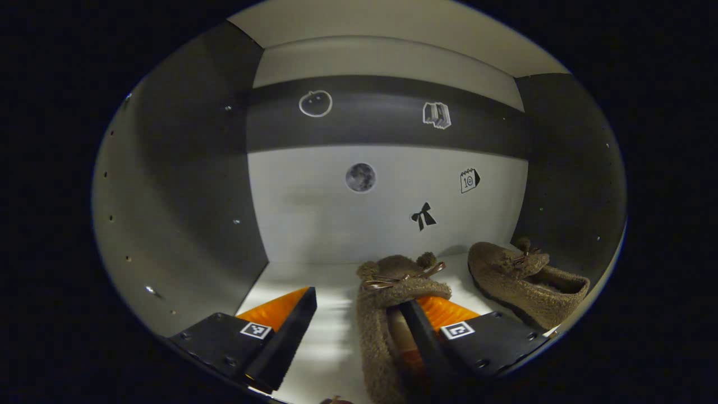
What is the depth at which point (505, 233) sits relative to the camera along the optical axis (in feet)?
0.93

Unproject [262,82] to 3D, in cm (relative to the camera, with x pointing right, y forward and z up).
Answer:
(-14.1, 17.4, 20.4)

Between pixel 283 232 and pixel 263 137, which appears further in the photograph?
pixel 283 232

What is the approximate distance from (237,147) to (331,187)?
5.73 inches

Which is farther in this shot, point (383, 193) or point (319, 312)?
point (383, 193)

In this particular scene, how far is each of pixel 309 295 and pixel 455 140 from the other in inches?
10.96

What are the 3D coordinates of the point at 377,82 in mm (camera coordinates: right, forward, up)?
(26, 186, 185)

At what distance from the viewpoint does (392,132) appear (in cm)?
21.5

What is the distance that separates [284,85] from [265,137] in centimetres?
9.0

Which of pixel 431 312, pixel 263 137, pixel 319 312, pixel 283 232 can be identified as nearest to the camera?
pixel 431 312

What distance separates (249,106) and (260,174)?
0.12 metres

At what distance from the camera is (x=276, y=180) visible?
9.07 inches

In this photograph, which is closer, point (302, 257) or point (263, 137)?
point (263, 137)

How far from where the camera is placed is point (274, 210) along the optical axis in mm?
245

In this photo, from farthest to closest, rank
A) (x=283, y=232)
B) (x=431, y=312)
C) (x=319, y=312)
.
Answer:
(x=283, y=232)
(x=319, y=312)
(x=431, y=312)

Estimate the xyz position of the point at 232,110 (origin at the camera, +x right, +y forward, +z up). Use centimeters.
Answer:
(-15.7, 15.2, 13.4)

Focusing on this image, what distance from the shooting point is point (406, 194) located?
0.25 m

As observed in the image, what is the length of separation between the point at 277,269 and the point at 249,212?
4.57 inches

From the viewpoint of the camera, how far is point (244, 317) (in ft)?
0.24

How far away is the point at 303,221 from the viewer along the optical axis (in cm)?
25.4

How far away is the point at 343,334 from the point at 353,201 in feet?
0.63

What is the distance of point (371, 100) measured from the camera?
19.7 centimetres

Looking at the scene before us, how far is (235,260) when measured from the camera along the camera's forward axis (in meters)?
0.18
